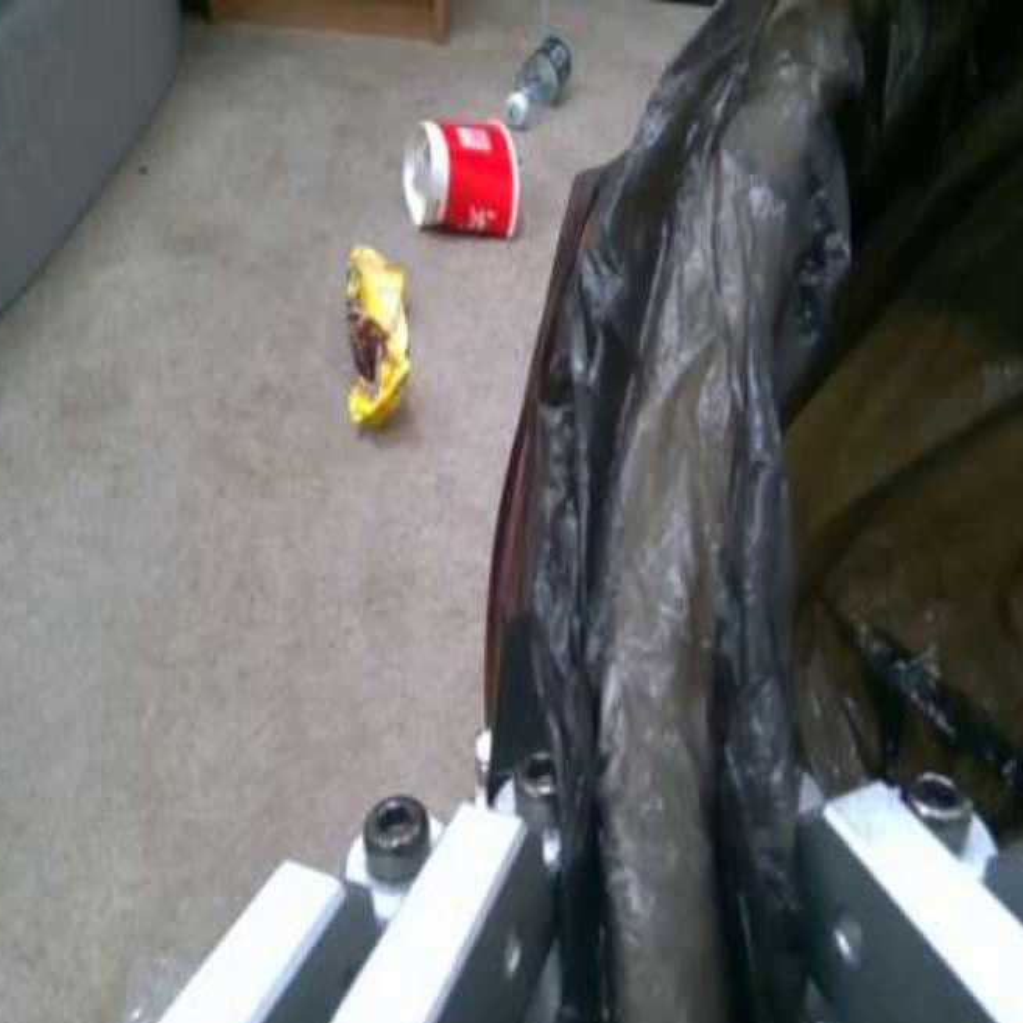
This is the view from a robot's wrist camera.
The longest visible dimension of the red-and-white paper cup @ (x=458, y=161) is fourteen centimetres.
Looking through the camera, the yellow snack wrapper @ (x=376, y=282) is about seventy-five centimetres away.
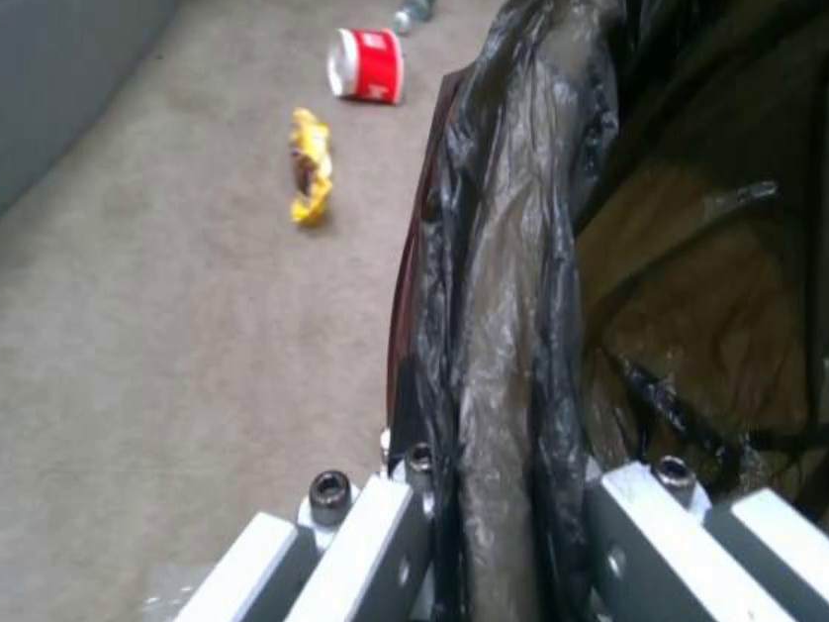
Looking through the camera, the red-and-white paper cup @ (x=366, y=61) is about eighty-five centimetres away.
